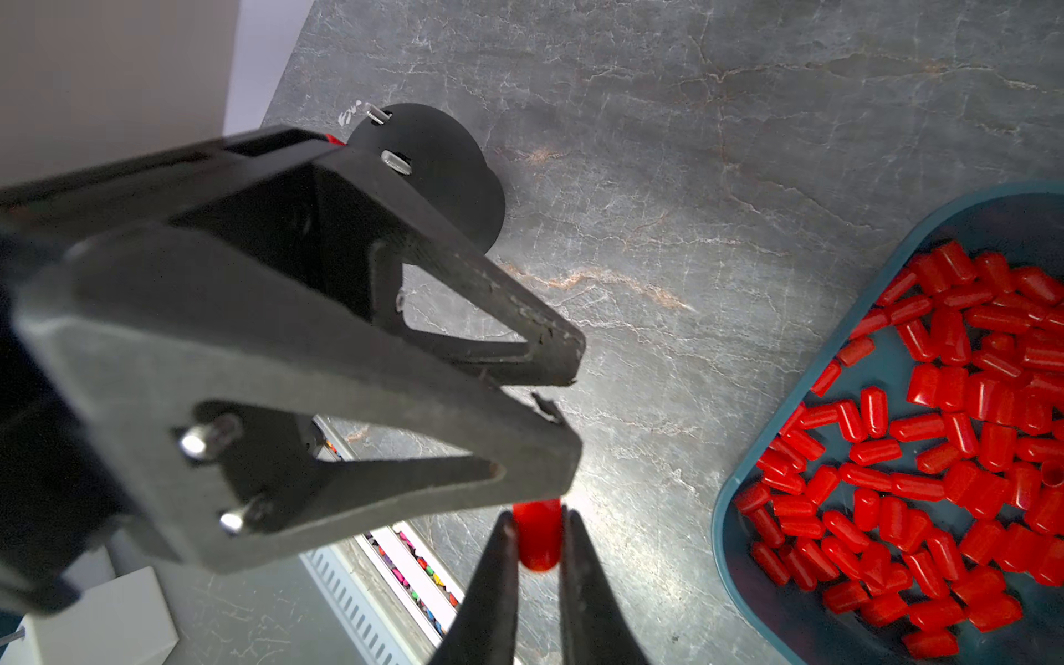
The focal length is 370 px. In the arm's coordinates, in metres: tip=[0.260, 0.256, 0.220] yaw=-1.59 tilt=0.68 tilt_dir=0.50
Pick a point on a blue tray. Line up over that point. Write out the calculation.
Blue tray: at (822, 635)
Spot straight below the gripper: (536, 536)
Gap right in the image ≈ 0.103 m
Gap up in the image ≈ -0.101 m
Image right, in the arm's axes = (cos(yaw), sin(yaw)) = (cos(-1.59), sin(-1.59)) = (-0.019, -1.000)
Image up, in the arm's axes = (-sin(yaw), cos(yaw)) = (1.000, -0.019)
Move = gap right · image right + gap up · image up = 0.103 · (-0.019, -1.000) + (-0.101) · (1.000, -0.019) = (-0.103, -0.101) m
Goal = tip + move = (0.260, 0.256) + (-0.103, -0.101) = (0.157, 0.155) m
Distance to move = √((-0.103)² + (-0.101)²) = 0.144 m
Lined up before moving (within 0.02 m)? 0.144 ≥ 0.02, so no
